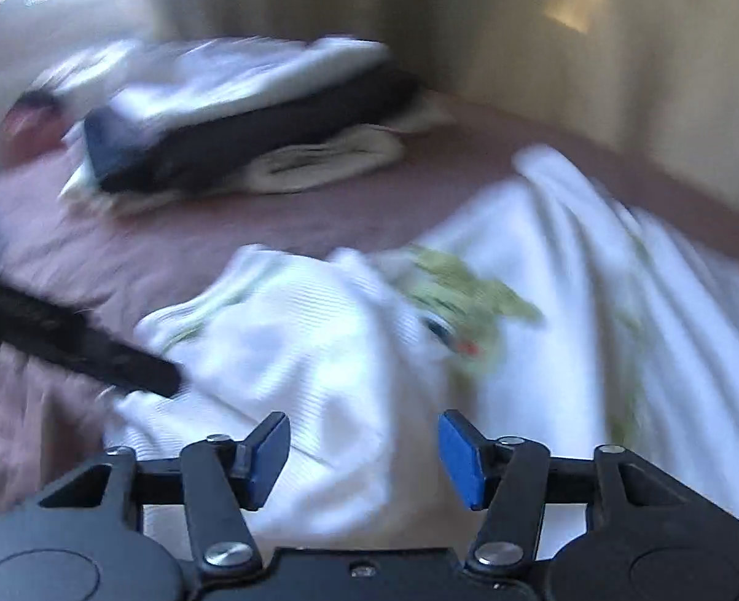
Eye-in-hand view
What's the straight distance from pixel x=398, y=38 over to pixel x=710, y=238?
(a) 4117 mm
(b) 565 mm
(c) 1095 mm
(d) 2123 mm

(c)

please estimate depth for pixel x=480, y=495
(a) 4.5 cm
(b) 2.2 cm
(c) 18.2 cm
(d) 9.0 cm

(d)

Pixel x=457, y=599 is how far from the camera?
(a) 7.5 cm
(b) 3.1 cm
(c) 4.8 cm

(c)

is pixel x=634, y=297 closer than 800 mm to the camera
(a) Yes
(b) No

(a)

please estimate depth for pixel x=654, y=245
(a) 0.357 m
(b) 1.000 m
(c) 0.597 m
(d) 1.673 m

(a)

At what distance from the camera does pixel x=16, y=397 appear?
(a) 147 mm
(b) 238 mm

(b)

